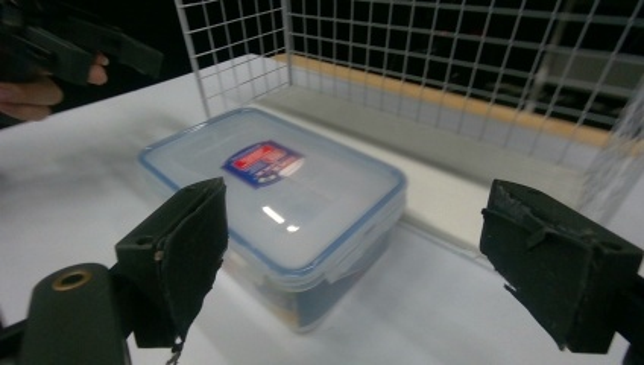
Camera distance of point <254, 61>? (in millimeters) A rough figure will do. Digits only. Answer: 627
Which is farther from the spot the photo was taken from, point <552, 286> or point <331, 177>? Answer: point <331, 177>
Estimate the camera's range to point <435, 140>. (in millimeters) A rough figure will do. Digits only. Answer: 377
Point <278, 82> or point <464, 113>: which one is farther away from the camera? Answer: point <278, 82>
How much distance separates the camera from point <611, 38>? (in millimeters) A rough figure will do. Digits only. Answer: 327
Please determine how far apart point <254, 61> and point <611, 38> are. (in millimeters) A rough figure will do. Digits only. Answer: 520
